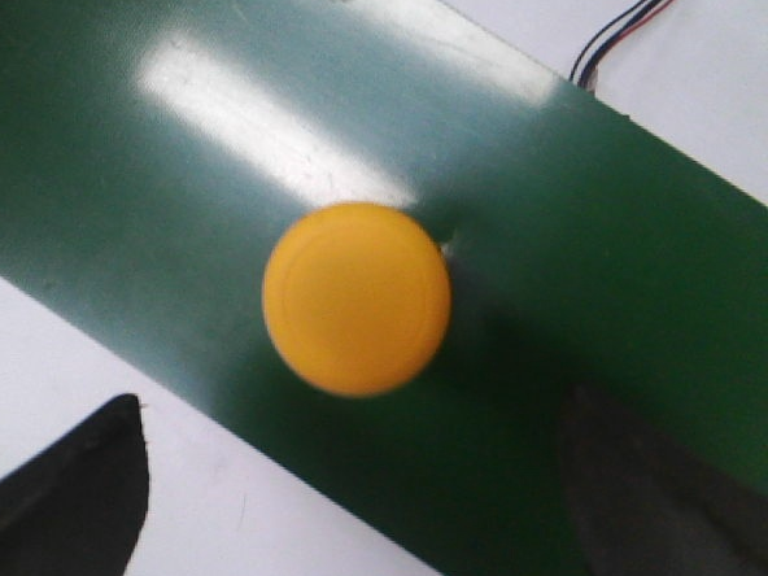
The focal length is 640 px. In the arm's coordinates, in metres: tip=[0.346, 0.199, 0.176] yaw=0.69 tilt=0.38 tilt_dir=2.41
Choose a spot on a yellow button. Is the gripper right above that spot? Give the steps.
Yellow button: at (357, 286)
Where the gripper would land: (379, 368)
Offset right in the image ≈ -0.002 m
Offset up in the image ≈ 0.028 m
Image right, in the arm's axes = (cos(yaw), sin(yaw)) = (cos(0.69), sin(0.69)) = (0.771, 0.637)
Image up, in the arm's axes = (-sin(yaw), cos(yaw)) = (-0.637, 0.771)
Move = offset right × image right + offset up × image up = -0.002 × (0.771, 0.637) + 0.028 × (-0.637, 0.771) = (-0.019, 0.020) m
Target = tip + move = (0.346, 0.199) + (-0.019, 0.020) = (0.327, 0.219) m
Length of the move = √((-0.019)² + 0.020²) = 0.028 m
Lined up (within 0.02 m)? 0.028 ≥ 0.02, so no
